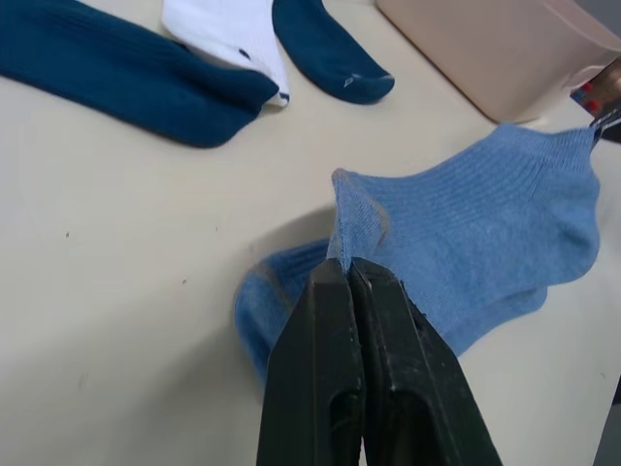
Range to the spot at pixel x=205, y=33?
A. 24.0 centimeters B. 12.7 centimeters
A
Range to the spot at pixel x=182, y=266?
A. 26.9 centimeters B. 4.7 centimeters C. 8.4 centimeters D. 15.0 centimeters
D
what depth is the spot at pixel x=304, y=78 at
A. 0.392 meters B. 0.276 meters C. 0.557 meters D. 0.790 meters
B
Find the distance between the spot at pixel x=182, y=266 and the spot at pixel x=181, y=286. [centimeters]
0.9 centimeters
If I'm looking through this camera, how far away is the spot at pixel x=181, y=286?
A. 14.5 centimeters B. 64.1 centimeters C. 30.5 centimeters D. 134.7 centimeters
A
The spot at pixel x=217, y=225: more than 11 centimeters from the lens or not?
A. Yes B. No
A
